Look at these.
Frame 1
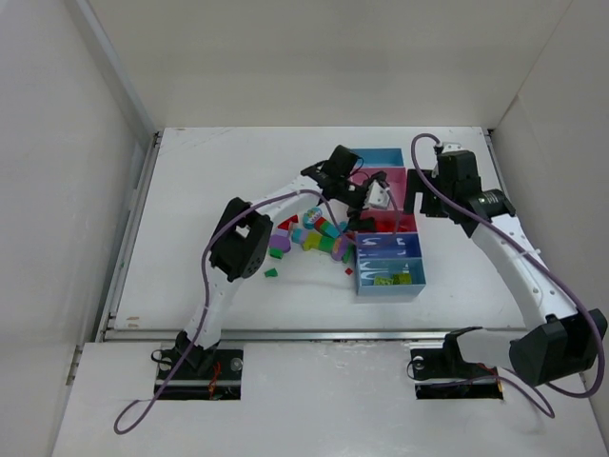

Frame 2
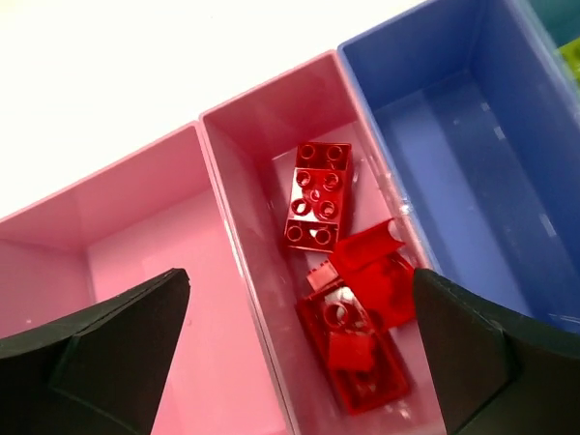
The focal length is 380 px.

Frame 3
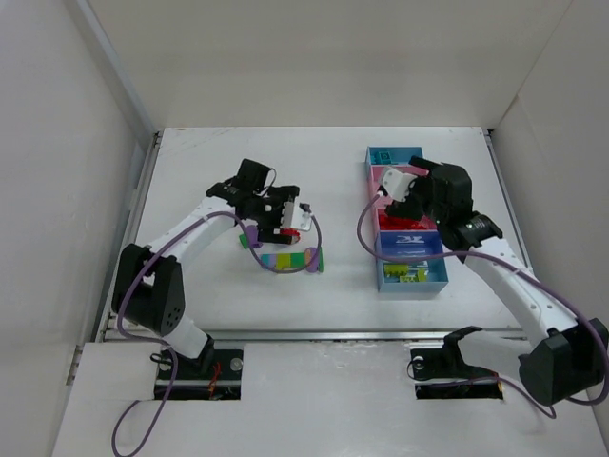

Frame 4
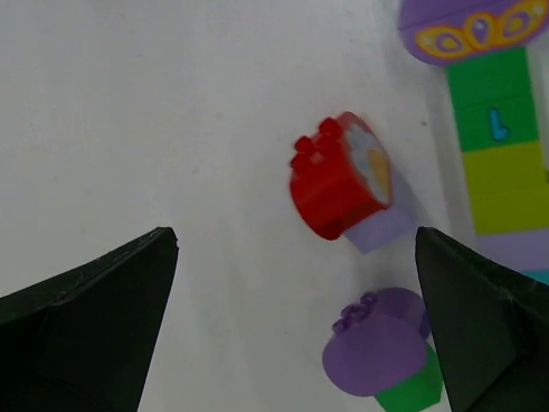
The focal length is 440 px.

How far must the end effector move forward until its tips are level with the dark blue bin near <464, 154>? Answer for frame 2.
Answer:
Around 9.1 cm.
